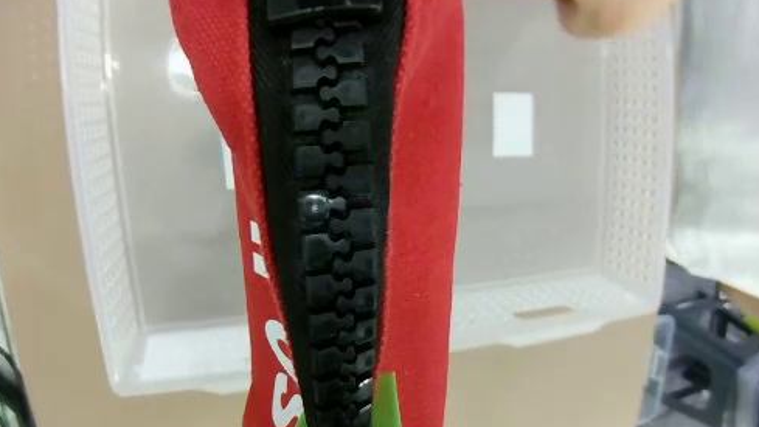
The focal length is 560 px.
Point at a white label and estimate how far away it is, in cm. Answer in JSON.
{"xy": [514, 109], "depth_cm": 42.5}
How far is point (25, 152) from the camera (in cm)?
35.5
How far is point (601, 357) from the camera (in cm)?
51.5
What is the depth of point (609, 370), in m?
0.52
